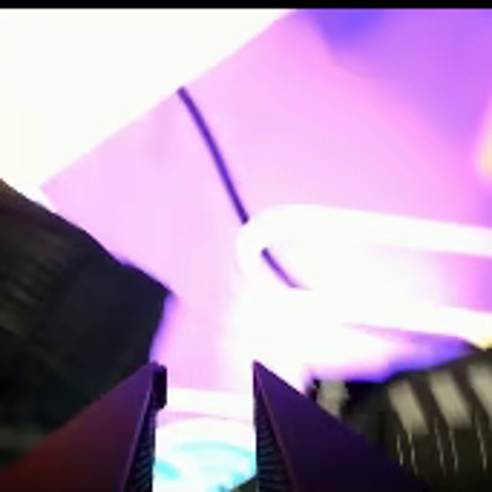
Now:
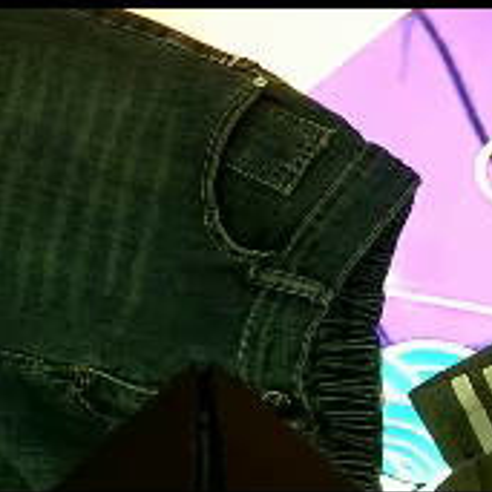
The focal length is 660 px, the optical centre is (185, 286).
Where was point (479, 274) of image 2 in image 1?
[251, 360]
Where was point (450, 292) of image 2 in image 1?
[222, 380]
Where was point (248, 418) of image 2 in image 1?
on the gripper
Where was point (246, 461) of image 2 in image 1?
on the gripper
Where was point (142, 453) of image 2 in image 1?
on the gripper
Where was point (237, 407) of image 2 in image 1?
on the gripper
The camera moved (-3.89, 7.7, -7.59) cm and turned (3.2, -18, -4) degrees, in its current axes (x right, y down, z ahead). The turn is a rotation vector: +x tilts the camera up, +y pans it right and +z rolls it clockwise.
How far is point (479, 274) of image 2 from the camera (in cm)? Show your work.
Same point in image 1: (251, 360)
Lens distortion: small
With the camera's turn undone = (251, 360) rotated by (-3.2, 18, 4) degrees = (469, 418)
Shift in y = 418 − 274 = 144 px
Pixels from centre = 418 − 286 = 132 px
Depth = (focal length × move down − pixels from centre × move ahead) ÷ shift = (660 × 7.7 − 132 × (-7.59)) ÷ 144 = (5082 − (-1001.88)) ÷ 144 = 6083.88 ÷ 144 = 42.2 cm
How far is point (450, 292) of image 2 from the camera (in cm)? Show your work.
Same point in image 1: (222, 380)
Lens distortion: small
With the camera's turn undone = (222, 380) rotated by (-3.2, 18, 4) degrees = (434, 436)
Shift in y = 436 − 292 = 144 px
Pixels from centre = 436 − 286 = 150 px
Depth = (focal length × move down − pixels from centre × move ahead) ÷ shift = (660 × 7.7 − 150 × (-7.59)) ÷ 144 = (5082 − (-1138.5)) ÷ 144 = 6220.5 ÷ 144 = 43.2 cm
